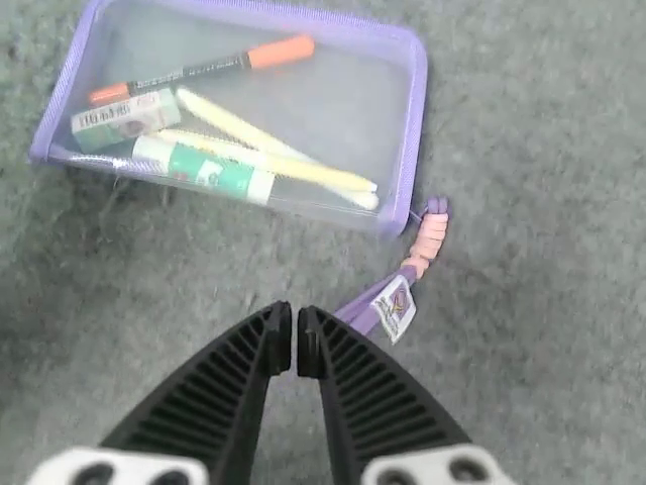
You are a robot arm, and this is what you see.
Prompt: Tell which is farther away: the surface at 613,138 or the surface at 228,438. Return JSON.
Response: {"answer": "surface at 613,138"}

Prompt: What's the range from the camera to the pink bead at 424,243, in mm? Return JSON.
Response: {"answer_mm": 296}

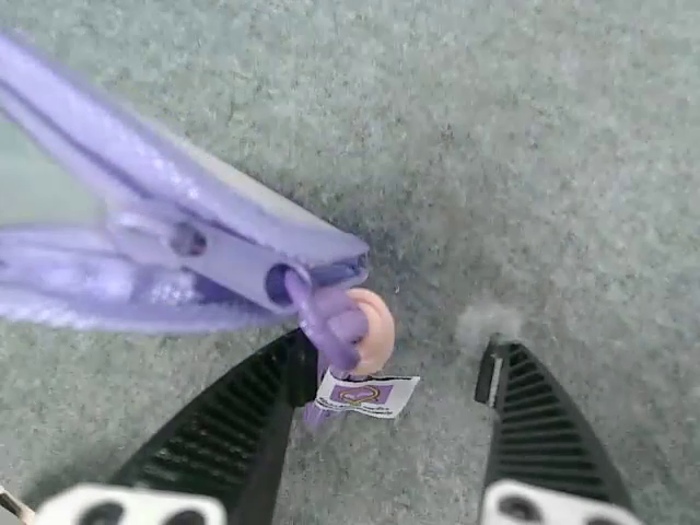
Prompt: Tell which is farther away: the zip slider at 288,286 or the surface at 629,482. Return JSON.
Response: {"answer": "surface at 629,482"}

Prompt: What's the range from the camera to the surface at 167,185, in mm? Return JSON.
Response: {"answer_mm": 100}

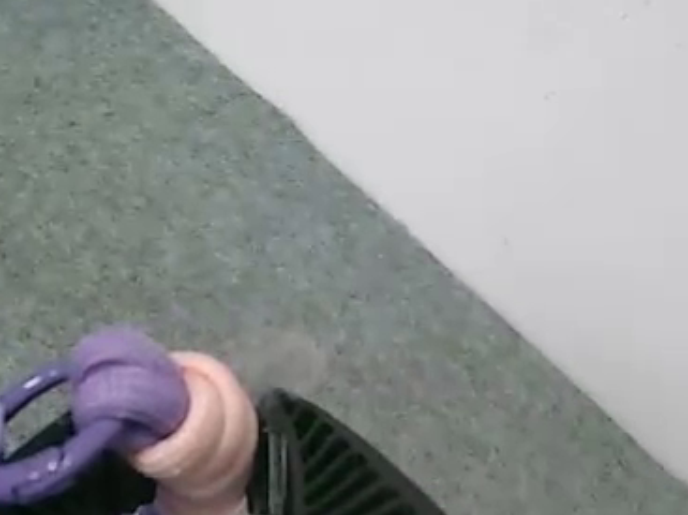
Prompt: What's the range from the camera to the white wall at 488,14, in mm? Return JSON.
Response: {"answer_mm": 445}

